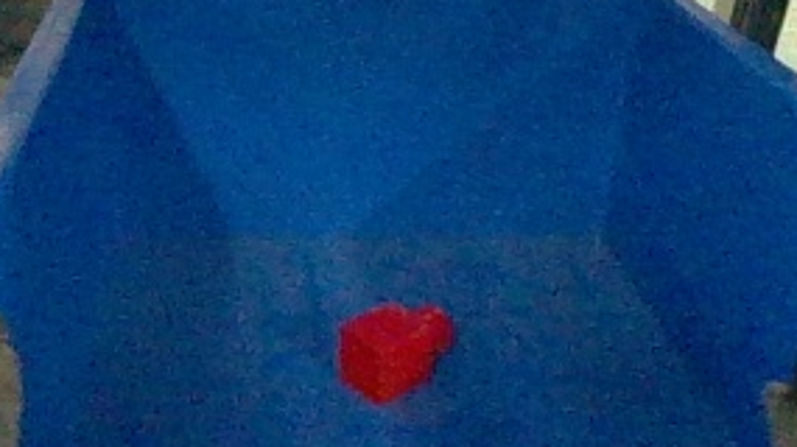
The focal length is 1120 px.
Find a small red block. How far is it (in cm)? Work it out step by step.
Position in the image: (392, 350)
Edges: (397, 303), (397, 398)
Apparent span = 398 - 303 = 95 px
Physical span ≈ 4.8 cm
Distance from the camera = focal length × physical span / apparent span = 1120 × 4.8 / 95 = 56.6 cm
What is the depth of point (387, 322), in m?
0.565
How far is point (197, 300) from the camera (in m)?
0.636
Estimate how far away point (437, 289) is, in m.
0.660
